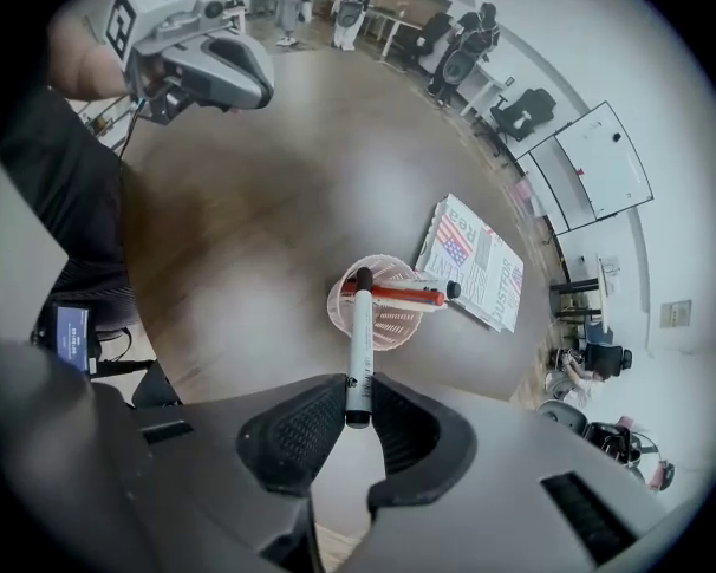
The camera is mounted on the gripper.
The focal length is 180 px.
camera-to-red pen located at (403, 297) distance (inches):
6.0
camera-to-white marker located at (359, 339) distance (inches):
4.9
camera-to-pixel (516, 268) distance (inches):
12.5
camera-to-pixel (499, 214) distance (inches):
14.9
